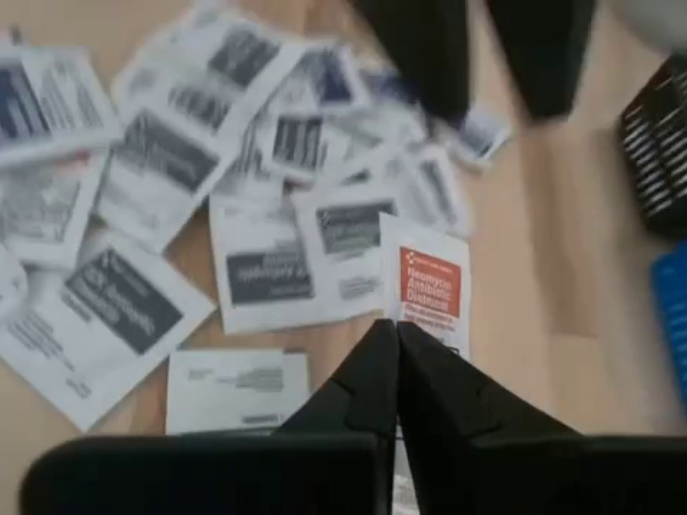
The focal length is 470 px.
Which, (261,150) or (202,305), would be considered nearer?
(202,305)

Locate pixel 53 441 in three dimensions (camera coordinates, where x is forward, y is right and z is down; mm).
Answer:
(142, -88, 56)

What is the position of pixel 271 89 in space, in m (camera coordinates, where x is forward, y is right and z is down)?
(0.217, -0.033, -0.078)

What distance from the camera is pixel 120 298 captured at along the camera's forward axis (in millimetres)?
162

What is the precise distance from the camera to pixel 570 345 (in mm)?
227

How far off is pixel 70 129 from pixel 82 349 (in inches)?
3.31

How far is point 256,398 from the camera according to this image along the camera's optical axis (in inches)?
6.53

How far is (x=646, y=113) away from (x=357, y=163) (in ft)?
0.656

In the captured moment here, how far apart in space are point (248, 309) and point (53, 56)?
12.8 centimetres

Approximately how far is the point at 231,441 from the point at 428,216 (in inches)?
7.60

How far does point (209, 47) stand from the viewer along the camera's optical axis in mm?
215

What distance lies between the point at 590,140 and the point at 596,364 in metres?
0.149

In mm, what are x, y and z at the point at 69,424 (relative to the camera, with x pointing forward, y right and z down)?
(144, -84, 51)

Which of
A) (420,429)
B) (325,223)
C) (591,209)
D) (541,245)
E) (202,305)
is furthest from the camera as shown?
(591,209)

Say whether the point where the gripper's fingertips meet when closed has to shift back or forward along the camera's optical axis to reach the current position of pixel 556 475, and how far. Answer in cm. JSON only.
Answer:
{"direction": "back", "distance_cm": 7.0}

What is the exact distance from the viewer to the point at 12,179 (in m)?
0.164

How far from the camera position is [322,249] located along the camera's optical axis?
196mm

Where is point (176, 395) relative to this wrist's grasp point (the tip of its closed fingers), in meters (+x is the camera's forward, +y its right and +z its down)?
(0.048, -0.068, 0.028)

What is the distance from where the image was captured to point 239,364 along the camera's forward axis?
0.552 feet

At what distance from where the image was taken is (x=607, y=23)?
14.38 inches

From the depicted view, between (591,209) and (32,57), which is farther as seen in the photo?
(591,209)

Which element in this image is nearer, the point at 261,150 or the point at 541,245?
the point at 261,150

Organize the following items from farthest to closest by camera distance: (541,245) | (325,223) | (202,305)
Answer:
(541,245)
(325,223)
(202,305)

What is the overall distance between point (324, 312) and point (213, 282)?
0.145ft

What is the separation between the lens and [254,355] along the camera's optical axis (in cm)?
17.1

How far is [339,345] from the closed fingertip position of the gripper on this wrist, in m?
0.079

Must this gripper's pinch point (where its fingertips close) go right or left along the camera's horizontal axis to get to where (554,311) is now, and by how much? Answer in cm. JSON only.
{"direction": "right", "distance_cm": 9.3}
